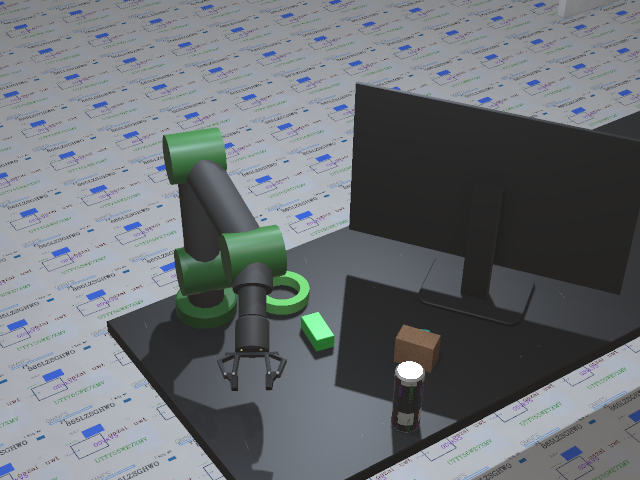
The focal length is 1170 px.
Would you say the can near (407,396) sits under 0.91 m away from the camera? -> no
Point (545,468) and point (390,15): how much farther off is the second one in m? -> 2.06 m
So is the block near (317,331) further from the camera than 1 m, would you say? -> yes
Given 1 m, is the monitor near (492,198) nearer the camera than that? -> no
